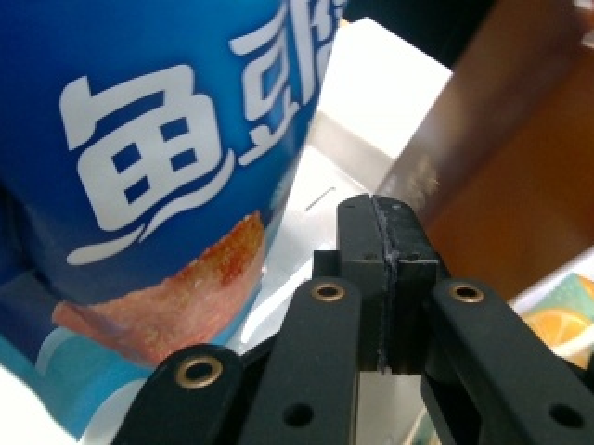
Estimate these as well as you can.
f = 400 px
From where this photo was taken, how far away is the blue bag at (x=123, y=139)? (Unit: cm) approximately 7.8 cm
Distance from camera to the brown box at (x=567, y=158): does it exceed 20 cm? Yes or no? no
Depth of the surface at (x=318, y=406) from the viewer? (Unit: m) approximately 0.050 m
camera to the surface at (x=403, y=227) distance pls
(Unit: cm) approximately 9.5 cm
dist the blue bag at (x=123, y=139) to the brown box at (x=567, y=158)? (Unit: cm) approximately 10.6 cm
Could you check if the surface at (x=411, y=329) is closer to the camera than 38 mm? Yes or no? no
